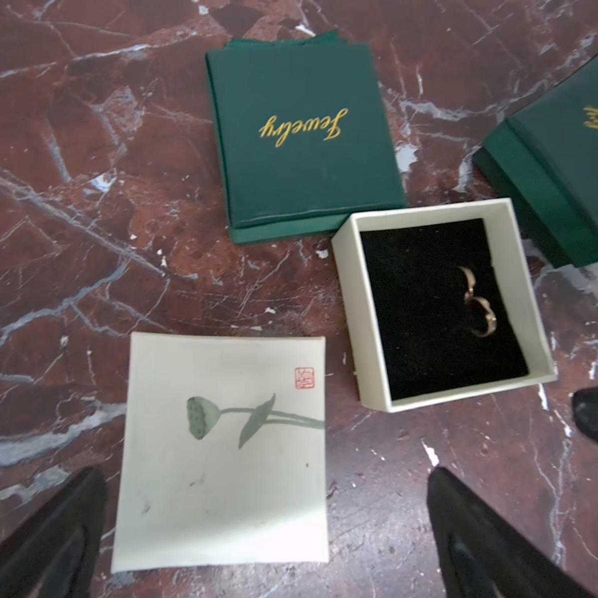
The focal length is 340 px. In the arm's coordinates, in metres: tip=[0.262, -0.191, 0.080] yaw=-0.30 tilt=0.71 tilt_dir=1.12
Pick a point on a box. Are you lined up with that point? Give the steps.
Box: pixel (489, 215)
Spot straight below the gripper: (253, 451)
Error right in the picture ≈ 0.121 m
Error up in the picture ≈ 0.106 m
Picture right, in the arm's axes = (cos(yaw), sin(yaw)) = (cos(-0.30), sin(-0.30)) = (0.955, -0.296)
Picture up, in the arm's axes = (-sin(yaw), cos(yaw)) = (0.296, 0.955)
Move = error right × picture right + error up × picture up = 0.121 × (0.955, -0.296) + 0.106 × (0.296, 0.955) = (0.147, 0.065) m
Goal = tip + move = (0.262, -0.191) + (0.147, 0.065) = (0.409, -0.126) m
Distance to move = √(0.147² + 0.065²) = 0.161 m
Lined up (within 0.02 m)? 0.161 ≥ 0.02, so no
